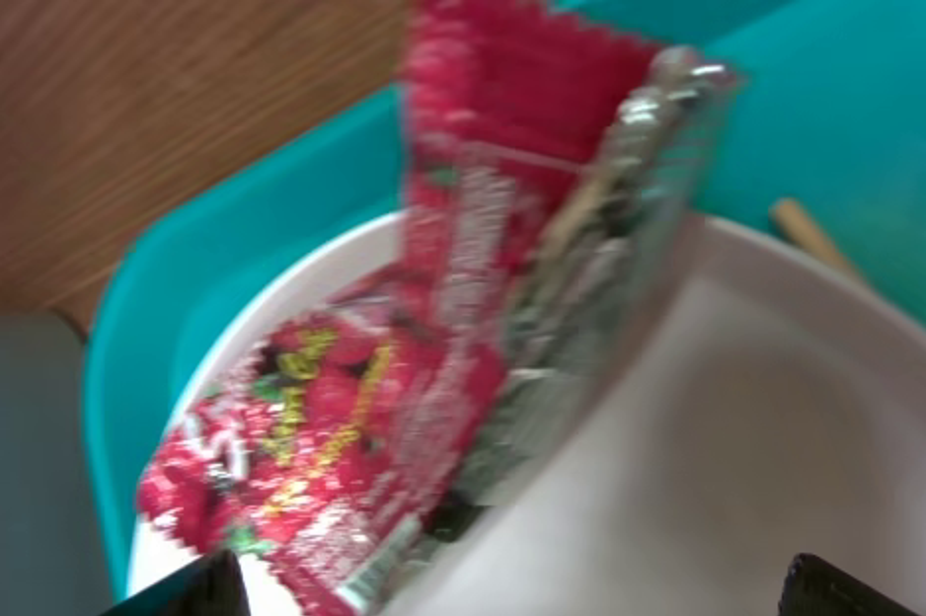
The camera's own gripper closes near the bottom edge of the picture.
Figure out if the end effector must move up or down in its own image frame to point at the teal tray at <917, 99>. Answer in JSON.
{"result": "up"}
I need to center on the teal tray at <917, 99>. Shift left or right? Answer in JSON.
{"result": "right"}
How deep is the teal tray at <917, 99> relative to the fingertips, in the gripper's pointing direction, in mm? Answer in JSON.
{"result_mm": 38}
